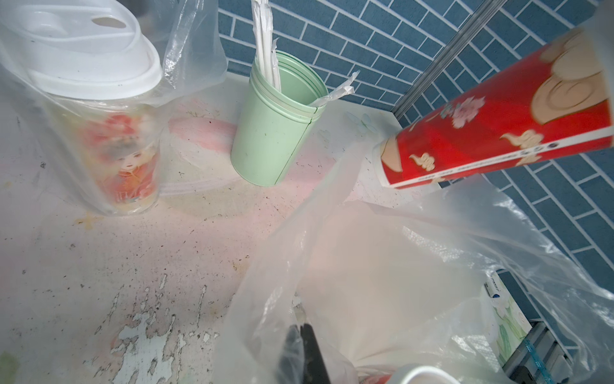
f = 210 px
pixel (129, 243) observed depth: 9.9 inches
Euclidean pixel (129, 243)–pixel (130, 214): 1.3 inches
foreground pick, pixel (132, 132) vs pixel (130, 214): Pixel (132, 132)
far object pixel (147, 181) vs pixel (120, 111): Pixel (147, 181)
